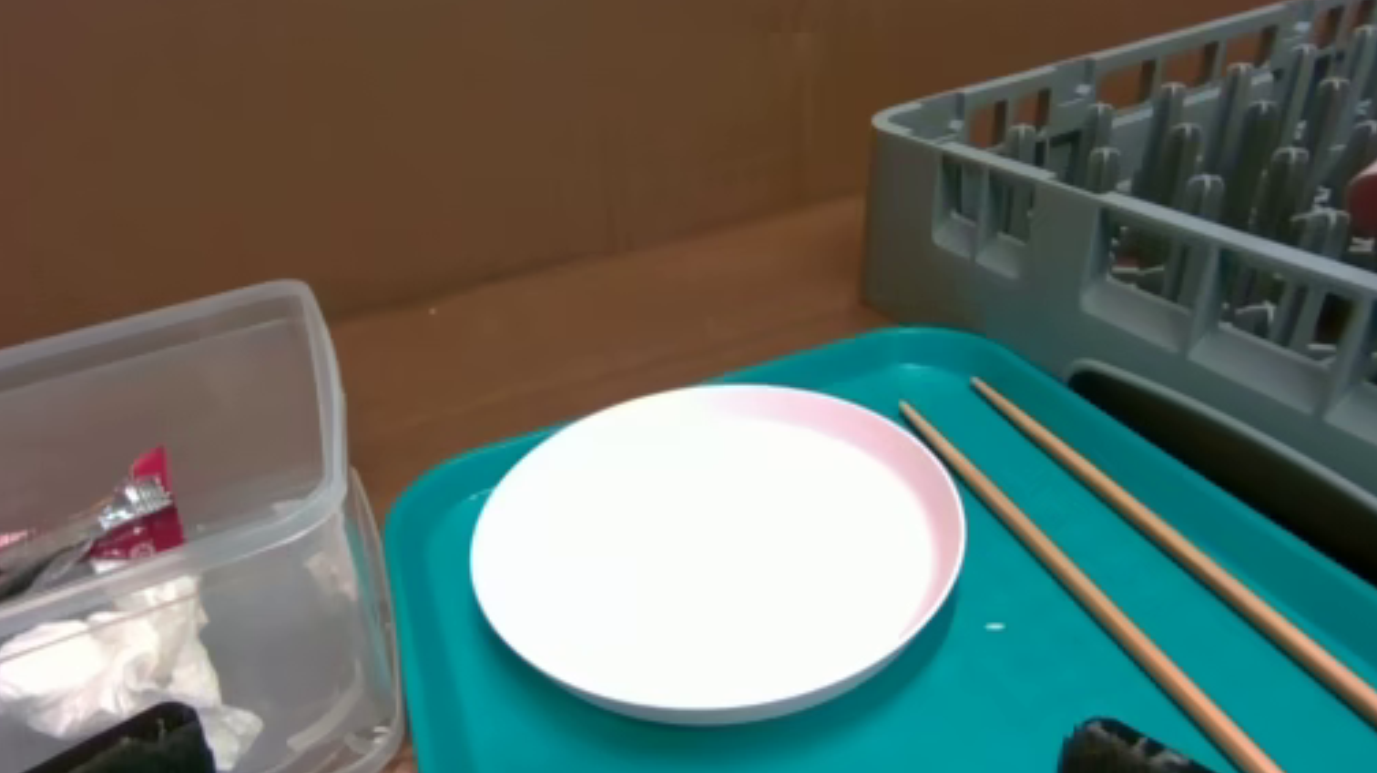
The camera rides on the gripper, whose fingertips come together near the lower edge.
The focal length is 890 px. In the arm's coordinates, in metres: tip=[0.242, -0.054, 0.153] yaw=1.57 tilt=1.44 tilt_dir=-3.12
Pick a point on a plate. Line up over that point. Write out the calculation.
Plate: at (719, 536)
Where the gripper would land: below the image
Offset right in the image: about 0.014 m
Offset up in the image: about 0.210 m
Image right, in the arm's axes = (cos(yaw), sin(yaw)) = (cos(1.57), sin(1.57)) = (0.001, 1.000)
Image up, in the arm's axes = (-sin(yaw), cos(yaw)) = (-1.000, 0.001)
Move = offset right * image right + offset up * image up = 0.014 * (0.001, 1.000) + 0.210 * (-1.000, 0.001) = (-0.210, 0.014) m
Goal = tip + move = (0.242, -0.054) + (-0.210, 0.014) = (0.032, -0.040) m
Length of the move = sqrt((-0.210)^2 + 0.014^2) = 0.210 m
Lined up before the move (within 0.02 m)? 0.210 >= 0.02, so no
